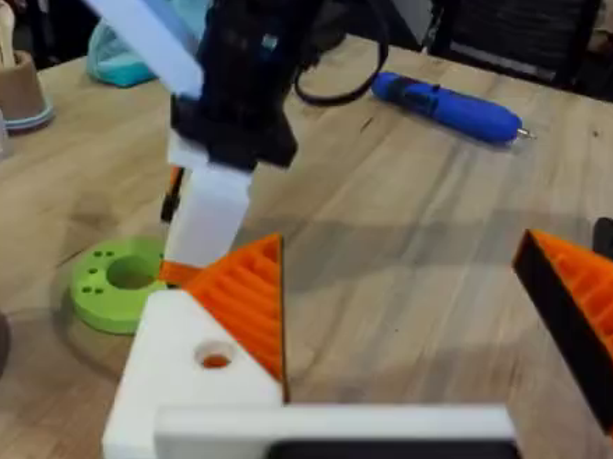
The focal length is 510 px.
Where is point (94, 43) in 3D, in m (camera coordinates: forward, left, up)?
(0.625, 0.267, 0.233)

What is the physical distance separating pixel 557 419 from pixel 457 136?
40.7 centimetres

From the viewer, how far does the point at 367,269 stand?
17.16 inches

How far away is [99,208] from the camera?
17.82 inches

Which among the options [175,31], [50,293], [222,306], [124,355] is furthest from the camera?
[50,293]

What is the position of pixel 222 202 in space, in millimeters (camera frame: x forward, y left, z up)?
(285, 47, 15)

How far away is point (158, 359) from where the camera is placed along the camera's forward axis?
0.135 metres

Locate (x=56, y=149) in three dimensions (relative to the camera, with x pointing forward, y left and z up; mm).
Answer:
(519, 262, 83)

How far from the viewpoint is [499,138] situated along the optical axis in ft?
2.113

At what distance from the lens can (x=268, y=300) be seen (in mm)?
163

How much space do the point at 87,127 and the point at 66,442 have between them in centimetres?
38.5

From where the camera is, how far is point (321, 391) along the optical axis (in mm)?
334

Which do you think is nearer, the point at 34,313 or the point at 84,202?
the point at 34,313

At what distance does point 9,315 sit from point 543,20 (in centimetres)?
161.5

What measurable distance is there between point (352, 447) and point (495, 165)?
0.570m

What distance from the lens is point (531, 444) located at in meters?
0.325

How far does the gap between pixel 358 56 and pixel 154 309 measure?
79.0cm

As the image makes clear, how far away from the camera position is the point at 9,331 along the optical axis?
0.334 m

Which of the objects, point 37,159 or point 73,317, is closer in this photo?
point 73,317

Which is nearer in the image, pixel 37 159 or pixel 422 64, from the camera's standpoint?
pixel 37 159

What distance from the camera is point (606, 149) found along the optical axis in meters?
0.686

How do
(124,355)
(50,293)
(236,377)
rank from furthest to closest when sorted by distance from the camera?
1. (50,293)
2. (124,355)
3. (236,377)

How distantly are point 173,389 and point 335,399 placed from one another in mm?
223
